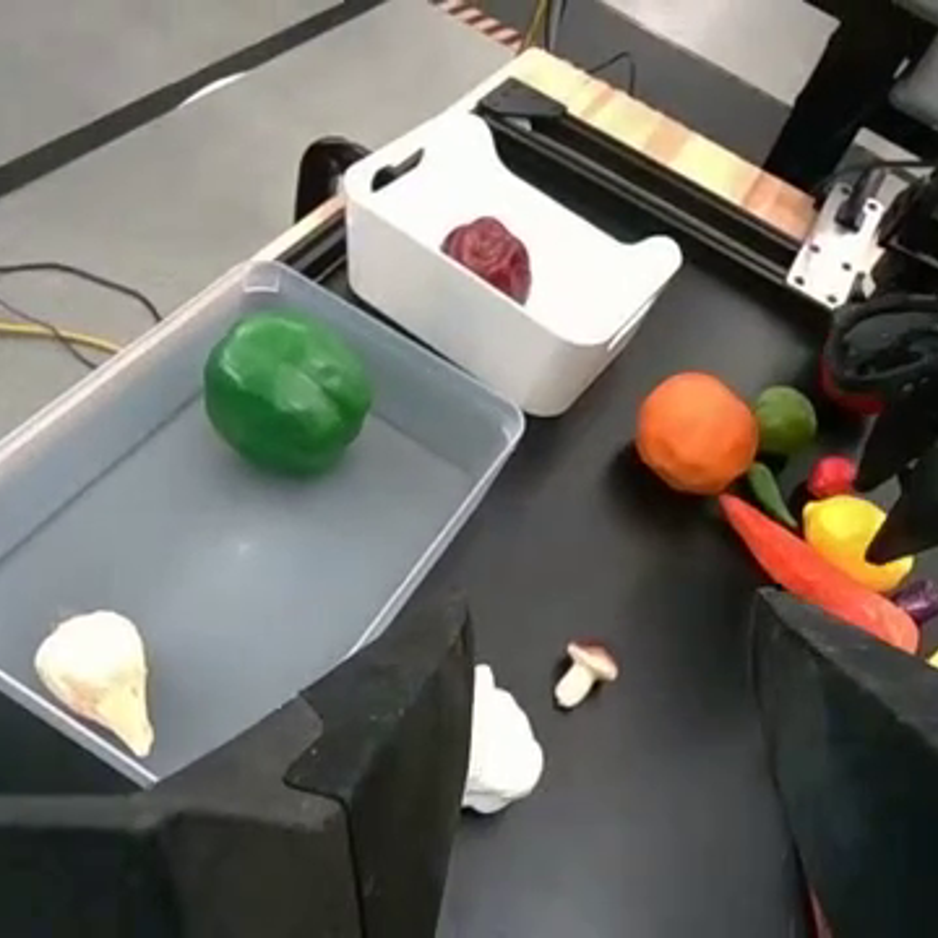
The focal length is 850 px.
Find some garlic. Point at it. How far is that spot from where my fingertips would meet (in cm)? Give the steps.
Where the fingertips would meet: at (617, 625), depth ≈ 11.0 cm
Garlic: at (89, 660), depth ≈ 35.8 cm
Ahead = object depth - fingertip depth = 35.8 - 11.0 = 24.8 cm
Right of the fingertips ≈ -20.2 cm
Down from the fingertips ≈ 5.9 cm
Straight-line distance = √(ahead² + right² + down²) = √(24.8² + (-20.2)² + 5.9²) = 32.5 cm
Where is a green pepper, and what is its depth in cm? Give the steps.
Location: (285, 381)
Edges: (226, 333), (342, 449)
Size in pixels = √((342 - 226)² + (449 - 333)²) = 164 px
Real size ≈ 8.4 cm
Depth = focal length × real size / size in pixels = 850 × 8.4 / 164 = 43.5 cm
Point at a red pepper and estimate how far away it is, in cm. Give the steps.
Location: (801, 571)
Edges: (724, 518), (915, 645)
Size in pixels = √((915 - 724)² + (645 - 518)²) = 229 px
Real size ≈ 13.2 cm
Depth = focal length × real size / size in pixels = 850 × 13.2 / 229 = 49.0 cm
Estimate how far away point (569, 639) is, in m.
0.468
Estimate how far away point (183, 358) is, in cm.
45.8
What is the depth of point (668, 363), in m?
0.618
